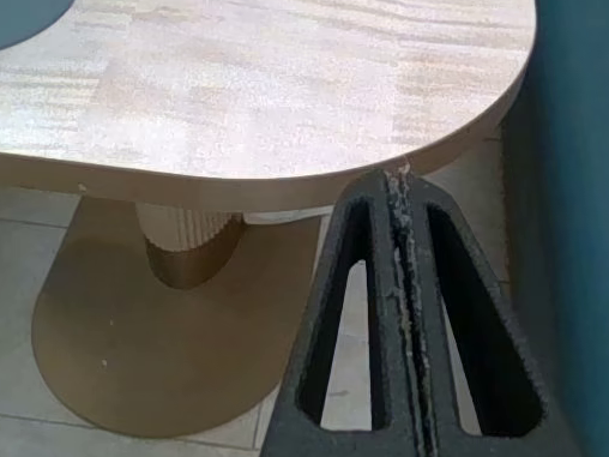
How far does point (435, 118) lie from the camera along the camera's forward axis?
316 mm

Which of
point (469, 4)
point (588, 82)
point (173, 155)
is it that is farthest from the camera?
point (588, 82)

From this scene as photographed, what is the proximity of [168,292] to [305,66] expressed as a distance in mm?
820

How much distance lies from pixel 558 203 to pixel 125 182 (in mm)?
533

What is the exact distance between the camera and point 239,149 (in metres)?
0.303

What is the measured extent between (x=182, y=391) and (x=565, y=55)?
2.073 feet

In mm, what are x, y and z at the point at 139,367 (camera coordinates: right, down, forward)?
(-225, 189, 1040)

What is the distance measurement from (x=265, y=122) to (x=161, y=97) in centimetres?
4.8

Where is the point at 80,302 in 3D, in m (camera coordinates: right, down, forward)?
(-0.324, 0.108, 1.109)

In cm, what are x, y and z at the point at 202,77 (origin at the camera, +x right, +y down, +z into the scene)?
(-4.5, -6.5, 33.5)

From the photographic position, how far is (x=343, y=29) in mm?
354

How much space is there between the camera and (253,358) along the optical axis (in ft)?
3.440

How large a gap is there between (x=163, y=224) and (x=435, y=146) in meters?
0.757

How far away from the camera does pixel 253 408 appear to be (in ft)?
3.354

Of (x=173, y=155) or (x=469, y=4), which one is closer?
(x=173, y=155)

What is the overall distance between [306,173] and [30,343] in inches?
35.61

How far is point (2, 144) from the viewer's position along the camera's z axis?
0.987ft

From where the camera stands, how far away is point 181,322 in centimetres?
108.6

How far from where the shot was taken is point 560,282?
0.682m

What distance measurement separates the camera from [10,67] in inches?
13.25

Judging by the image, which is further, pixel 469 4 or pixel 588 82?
pixel 588 82

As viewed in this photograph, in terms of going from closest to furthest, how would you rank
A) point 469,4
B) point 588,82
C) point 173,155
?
1. point 173,155
2. point 469,4
3. point 588,82
